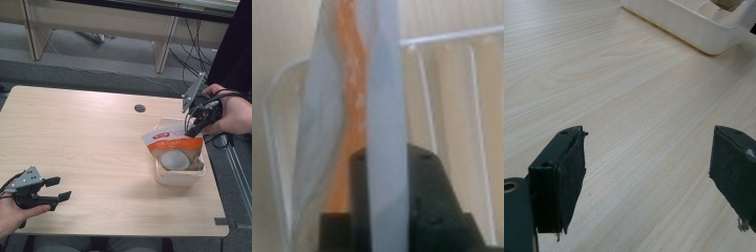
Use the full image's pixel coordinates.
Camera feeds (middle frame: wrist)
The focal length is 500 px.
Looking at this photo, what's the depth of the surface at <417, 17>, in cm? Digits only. 34.8
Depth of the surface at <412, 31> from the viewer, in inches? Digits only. 13.7
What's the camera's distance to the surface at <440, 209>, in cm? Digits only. 8.7
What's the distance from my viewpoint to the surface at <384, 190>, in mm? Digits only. 84
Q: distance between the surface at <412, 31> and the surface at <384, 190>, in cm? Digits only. 27.5
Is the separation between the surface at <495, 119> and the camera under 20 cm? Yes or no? No
